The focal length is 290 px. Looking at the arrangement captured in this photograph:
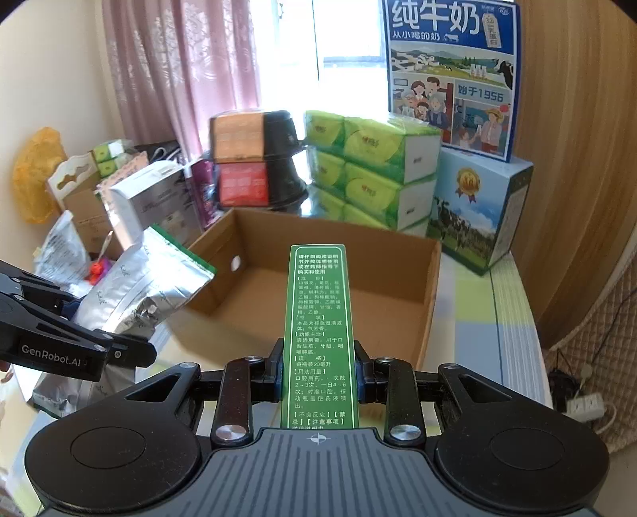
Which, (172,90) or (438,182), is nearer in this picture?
(438,182)

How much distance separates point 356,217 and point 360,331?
0.21m

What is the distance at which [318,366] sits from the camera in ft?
0.34

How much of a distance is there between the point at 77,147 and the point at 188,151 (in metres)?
0.81

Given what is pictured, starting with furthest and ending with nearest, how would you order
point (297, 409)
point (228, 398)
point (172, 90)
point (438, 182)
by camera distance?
1. point (172, 90)
2. point (438, 182)
3. point (297, 409)
4. point (228, 398)

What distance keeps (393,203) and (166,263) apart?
0.33 meters

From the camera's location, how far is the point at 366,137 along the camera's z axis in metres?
0.41

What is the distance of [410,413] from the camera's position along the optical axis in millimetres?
65

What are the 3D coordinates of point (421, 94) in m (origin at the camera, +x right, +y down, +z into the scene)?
(0.170, -0.299, 0.404)

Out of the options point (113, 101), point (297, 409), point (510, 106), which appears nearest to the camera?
point (297, 409)

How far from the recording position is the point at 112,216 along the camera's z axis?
0.98 meters

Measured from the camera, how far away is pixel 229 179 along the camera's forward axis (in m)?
0.53

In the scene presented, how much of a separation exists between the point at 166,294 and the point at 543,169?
0.69 m

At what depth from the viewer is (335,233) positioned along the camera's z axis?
0.43 meters

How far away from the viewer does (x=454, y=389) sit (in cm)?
7.2

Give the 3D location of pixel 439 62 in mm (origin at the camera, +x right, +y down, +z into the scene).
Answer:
(189, -333, 349)

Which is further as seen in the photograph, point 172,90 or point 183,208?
point 172,90

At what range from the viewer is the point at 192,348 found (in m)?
0.39

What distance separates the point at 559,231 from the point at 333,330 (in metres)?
0.73

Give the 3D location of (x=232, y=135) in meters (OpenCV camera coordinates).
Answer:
(-0.155, -0.251, 0.479)

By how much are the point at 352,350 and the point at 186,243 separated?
1.881 feet

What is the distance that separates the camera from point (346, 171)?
491 mm

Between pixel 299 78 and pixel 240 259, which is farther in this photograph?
pixel 299 78
